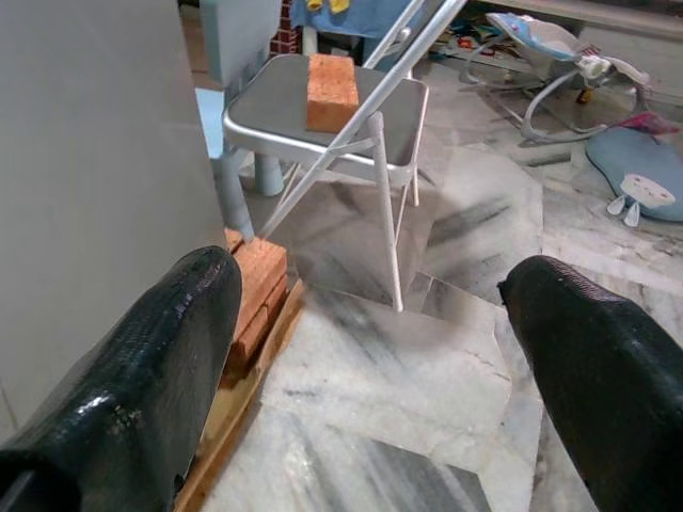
**Question:** Estimate the real-world distance between the point at <471, 245> and the point at <353, 154>. (Unit: cm) Reply in plain English.
**Answer:** That's roughly 57.0 cm.

**Question:** is the point at <353, 154> nearer to camera compared to the point at <471, 245>
(Y/N)
**Answer:** Y

**Question:** Report the depth value at the point at <381, 480>. (Unit: cm) Reply in plain English.
**Answer:** It's roughly 78.1 cm from the lens.

**Question:** Going by depth from the camera, is the point at <557, 277> the nearer one relative to the point at <100, 131>? (Y/N)
**Answer:** Y

**Question:** How far off is the point at <535, 200> from whoever took this picture (cm)? Reply in plain English.
**Answer:** It's roughly 135.8 cm from the lens.

**Question:** Checking: how far is the point at <401, 175> from my camera right now (cm)? Reply in plain English.
**Answer:** Its depth is about 77.8 cm.

